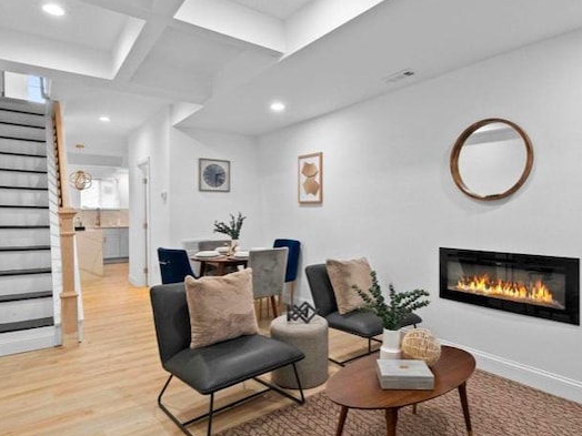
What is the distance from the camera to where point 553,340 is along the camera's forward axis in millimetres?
2547

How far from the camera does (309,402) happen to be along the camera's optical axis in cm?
252

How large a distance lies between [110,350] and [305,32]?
324 cm

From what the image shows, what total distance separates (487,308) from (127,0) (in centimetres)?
336

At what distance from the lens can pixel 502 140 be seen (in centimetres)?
283

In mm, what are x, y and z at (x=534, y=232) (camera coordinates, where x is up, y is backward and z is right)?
(-105, -2651, 1781)

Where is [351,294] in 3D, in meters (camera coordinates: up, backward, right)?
(-0.66, -3.24, 0.53)

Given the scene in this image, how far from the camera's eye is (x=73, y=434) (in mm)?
2269

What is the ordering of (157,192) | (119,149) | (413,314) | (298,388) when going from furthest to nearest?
(119,149) > (157,192) > (413,314) > (298,388)

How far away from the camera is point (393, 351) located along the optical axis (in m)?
2.08

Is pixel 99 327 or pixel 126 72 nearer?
pixel 126 72

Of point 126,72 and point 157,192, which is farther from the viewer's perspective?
point 157,192

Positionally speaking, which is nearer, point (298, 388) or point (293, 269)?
point (298, 388)

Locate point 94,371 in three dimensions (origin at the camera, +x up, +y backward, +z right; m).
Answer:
(-1.23, -3.15, -1.57)

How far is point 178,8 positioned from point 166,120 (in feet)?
10.8

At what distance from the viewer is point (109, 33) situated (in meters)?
3.54

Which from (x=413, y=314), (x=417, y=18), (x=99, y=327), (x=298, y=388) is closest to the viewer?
(x=417, y=18)

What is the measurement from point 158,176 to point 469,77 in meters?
4.45

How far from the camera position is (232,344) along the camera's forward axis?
2384 millimetres

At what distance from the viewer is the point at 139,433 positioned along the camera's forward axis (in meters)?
2.25

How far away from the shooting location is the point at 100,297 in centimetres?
581

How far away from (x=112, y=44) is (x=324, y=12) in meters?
2.29

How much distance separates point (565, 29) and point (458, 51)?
2.22 feet
